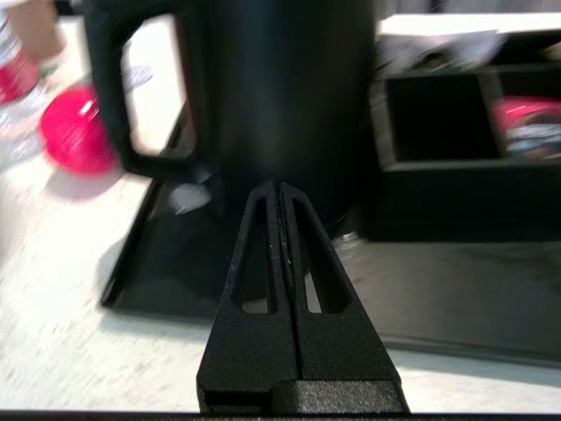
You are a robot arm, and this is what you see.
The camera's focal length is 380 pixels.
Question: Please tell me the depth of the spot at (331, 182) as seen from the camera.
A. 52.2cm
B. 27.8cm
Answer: B.

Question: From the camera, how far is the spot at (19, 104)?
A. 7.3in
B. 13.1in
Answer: B.

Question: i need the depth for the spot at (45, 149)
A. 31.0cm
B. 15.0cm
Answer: A.

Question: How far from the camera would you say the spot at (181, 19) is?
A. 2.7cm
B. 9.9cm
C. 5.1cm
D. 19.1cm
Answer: D.

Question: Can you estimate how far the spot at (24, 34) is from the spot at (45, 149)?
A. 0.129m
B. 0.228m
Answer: B.

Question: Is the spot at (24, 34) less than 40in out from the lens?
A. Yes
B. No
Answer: A.

